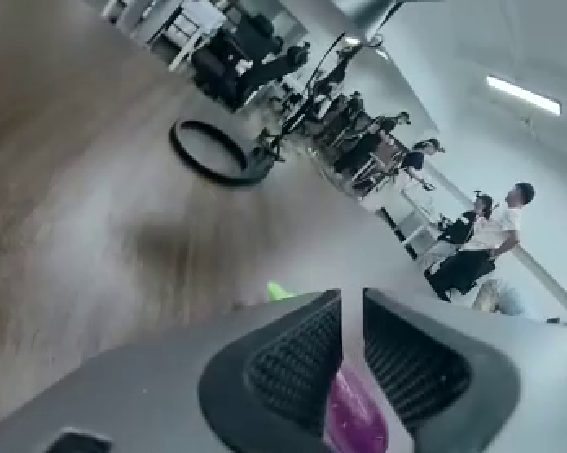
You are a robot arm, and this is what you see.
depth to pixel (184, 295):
8.4 in
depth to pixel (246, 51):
89.8 in
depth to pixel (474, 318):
2.7 in
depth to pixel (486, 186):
121.1 in
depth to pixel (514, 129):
108.9 in
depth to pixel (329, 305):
4.1 in
